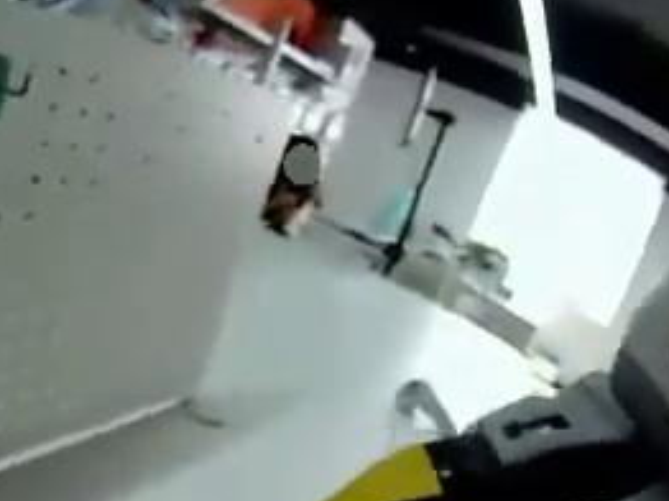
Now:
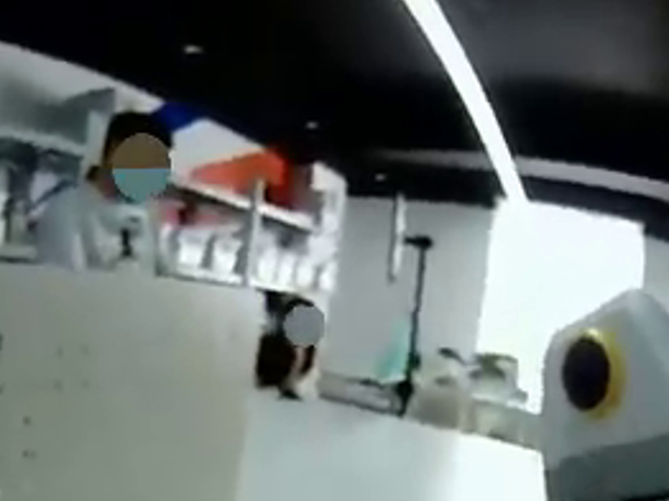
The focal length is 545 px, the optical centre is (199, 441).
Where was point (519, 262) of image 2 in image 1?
[531, 169]
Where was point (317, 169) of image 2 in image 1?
[349, 25]
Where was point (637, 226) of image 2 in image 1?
[659, 180]
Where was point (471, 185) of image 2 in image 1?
[503, 84]
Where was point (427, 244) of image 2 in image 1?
[449, 122]
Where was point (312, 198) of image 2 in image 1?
[337, 50]
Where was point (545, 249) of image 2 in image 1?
[560, 166]
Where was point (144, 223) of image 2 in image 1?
[165, 33]
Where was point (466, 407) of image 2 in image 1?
[448, 285]
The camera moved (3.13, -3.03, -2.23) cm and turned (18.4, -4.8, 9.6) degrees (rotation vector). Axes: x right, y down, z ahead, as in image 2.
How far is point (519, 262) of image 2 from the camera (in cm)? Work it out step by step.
Match in image 1: (531, 169)
Lens distortion: too large to triangulate
Estimated depth ≈ 451.4 cm
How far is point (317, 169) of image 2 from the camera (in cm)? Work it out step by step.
Match in image 1: (349, 25)
Lens distortion: too large to triangulate
Estimated depth ≈ 471.3 cm
